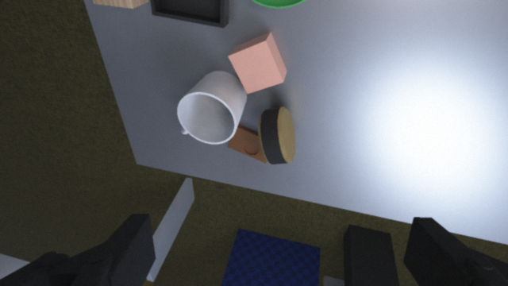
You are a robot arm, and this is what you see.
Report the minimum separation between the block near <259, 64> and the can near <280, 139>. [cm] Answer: ~3.3cm
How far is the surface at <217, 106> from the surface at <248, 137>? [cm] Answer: ~7.5cm
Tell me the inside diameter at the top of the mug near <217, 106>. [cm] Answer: ~8.1cm
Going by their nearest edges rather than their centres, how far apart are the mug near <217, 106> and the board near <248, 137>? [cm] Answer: ~1.9cm
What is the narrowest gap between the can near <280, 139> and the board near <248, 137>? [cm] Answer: ~1.2cm
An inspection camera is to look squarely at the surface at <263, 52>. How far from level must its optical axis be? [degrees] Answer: ~90°
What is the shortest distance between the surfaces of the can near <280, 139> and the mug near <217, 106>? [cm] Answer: ~2.8cm
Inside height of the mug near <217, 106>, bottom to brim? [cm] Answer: ~6.9cm
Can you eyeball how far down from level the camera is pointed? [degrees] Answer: ~48°
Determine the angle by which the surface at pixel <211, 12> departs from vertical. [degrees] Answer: ~89°
